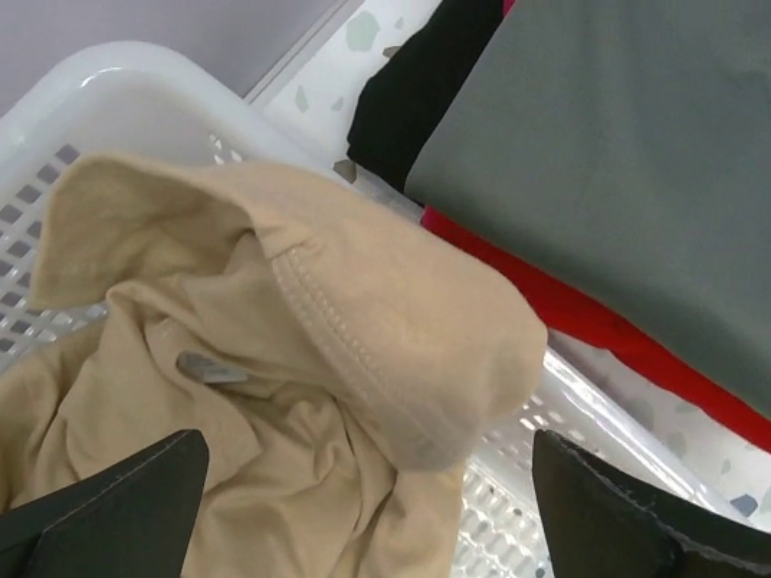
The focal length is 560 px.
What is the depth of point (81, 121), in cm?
20.5
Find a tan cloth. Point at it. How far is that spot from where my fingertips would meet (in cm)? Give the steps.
Where the fingertips would meet: at (366, 442), depth: about 14.8 cm
Tan cloth: at (380, 345), depth: about 15.1 cm
Ahead = object depth - fingertip depth = 15.1 - 14.8 = 0.3 cm
Right of the fingertips: about 0.4 cm
Down from the fingertips: about -2.5 cm
Straight-line distance = sqrt(ahead^2 + right^2 + down^2) = sqrt(0.3^2 + 0.4^2 + (-2.5)^2) = 2.5 cm
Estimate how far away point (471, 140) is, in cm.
20.3
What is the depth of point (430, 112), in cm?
27.7
